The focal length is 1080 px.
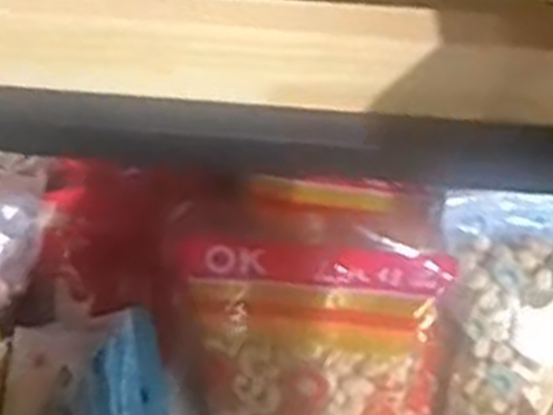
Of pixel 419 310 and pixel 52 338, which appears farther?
pixel 52 338

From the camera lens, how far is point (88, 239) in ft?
2.418

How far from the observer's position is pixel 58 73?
1.382 feet

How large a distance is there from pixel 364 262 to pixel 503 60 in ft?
0.766

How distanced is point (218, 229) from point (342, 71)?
0.731 feet

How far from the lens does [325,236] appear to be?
2.049 feet

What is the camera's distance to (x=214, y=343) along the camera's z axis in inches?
25.05

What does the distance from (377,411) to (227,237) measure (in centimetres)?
13.8

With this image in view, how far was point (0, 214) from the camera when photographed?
28.28 inches

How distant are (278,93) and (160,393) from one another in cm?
30.4

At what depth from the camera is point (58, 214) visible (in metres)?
0.734

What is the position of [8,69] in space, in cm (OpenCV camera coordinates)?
(-10.4, -5.4, 41.7)

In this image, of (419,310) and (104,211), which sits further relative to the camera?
(104,211)

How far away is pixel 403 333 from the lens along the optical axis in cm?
62.8

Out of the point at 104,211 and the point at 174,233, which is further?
the point at 104,211

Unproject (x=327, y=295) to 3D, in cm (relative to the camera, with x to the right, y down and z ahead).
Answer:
(2.9, 5.0, 63.1)

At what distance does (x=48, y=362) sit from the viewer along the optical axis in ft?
2.209

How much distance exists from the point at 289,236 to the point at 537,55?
24.5 centimetres

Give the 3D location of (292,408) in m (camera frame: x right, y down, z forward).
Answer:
(0.009, 0.120, 0.649)

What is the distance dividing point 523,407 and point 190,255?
227 millimetres

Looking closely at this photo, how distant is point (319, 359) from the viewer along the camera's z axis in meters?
0.638
